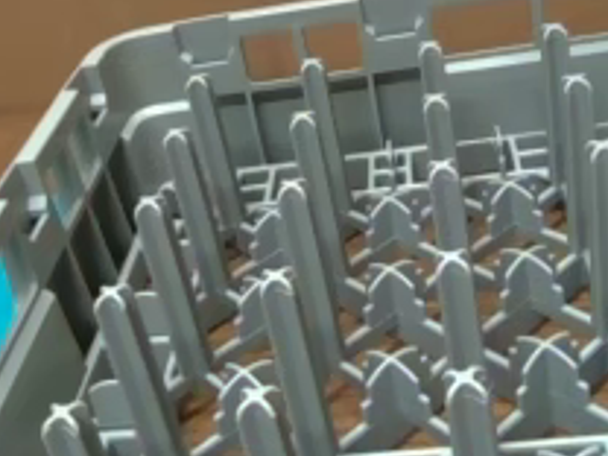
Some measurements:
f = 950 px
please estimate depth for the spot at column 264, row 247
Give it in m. I'd estimate 0.434 metres.
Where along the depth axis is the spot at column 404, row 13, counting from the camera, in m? Looks like 0.455 metres.
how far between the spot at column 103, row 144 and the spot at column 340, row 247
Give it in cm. About 12.5 centimetres, straight-line.
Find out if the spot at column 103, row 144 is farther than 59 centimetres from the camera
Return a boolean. False
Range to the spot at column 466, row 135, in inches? Its depth is about 18.9 inches.
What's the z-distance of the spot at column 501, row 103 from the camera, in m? It's 0.469 metres away.
